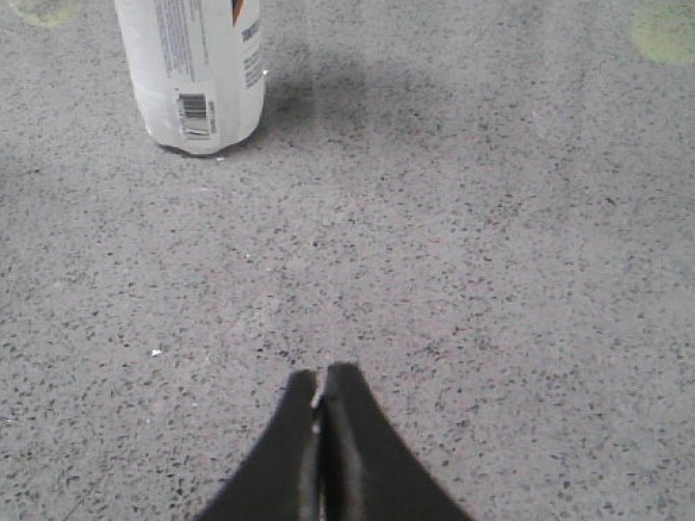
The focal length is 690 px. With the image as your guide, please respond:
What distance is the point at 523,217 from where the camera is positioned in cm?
34.9

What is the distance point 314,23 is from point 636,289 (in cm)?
29.3

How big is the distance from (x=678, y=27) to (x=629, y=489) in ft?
1.12

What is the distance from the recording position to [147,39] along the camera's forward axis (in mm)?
344

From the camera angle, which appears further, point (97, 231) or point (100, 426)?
point (97, 231)

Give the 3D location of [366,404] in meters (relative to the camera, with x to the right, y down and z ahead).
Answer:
(0.003, 0.021, 0.101)

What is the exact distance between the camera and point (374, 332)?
0.993 ft

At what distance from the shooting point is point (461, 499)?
0.25 meters

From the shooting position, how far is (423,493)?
7.9 centimetres

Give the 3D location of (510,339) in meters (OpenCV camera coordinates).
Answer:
(0.069, 0.034, 0.299)

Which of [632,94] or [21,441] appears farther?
[632,94]

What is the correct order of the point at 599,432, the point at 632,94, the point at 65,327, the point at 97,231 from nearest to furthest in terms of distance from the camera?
1. the point at 599,432
2. the point at 65,327
3. the point at 97,231
4. the point at 632,94

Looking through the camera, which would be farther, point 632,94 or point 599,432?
point 632,94

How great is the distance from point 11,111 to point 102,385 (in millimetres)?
224

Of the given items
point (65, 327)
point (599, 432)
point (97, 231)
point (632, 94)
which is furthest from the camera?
point (632, 94)

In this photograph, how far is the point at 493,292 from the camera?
317 mm

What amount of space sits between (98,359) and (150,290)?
41 millimetres

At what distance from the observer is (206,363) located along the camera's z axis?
0.29m

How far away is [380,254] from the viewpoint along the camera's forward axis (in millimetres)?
334

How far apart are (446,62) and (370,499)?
40.7 centimetres

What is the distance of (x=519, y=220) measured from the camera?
0.35 metres

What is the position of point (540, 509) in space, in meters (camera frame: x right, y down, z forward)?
(0.067, 0.087, 0.250)

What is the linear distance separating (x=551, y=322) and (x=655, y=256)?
0.07 m
